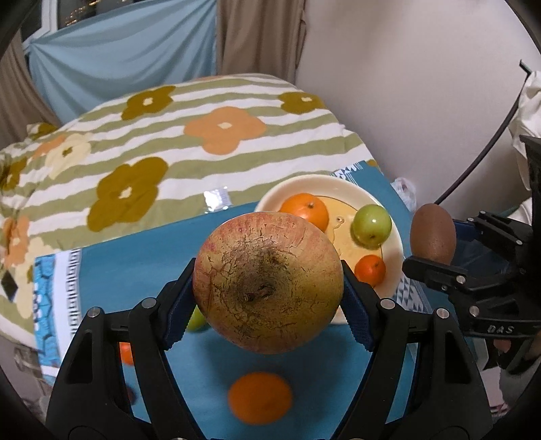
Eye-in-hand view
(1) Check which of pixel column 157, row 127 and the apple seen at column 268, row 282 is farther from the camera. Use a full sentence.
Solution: Comparing how far pixel column 157, row 127 and the apple seen at column 268, row 282 are from the camera, the farther is pixel column 157, row 127.
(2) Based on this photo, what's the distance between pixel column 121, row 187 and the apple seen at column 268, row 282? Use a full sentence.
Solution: Measured in 3D, the distance from pixel column 121, row 187 to the apple seen at column 268, row 282 is 0.615 m.
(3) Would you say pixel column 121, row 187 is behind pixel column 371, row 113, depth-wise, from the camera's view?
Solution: No
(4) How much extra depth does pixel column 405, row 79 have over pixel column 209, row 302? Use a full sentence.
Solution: Pixel column 405, row 79 sits deeper in the scene than pixel column 209, row 302, by 0.499 m.
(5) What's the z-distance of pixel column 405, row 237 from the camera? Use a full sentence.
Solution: From the lens, pixel column 405, row 237 is about 0.278 m away.
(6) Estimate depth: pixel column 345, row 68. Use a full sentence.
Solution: Relative to the camera, pixel column 345, row 68 sits at a depth of 0.824 m.
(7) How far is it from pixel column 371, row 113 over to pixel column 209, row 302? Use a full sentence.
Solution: Pixel column 371, row 113 and pixel column 209, row 302 sit about 1.006 m from each other.
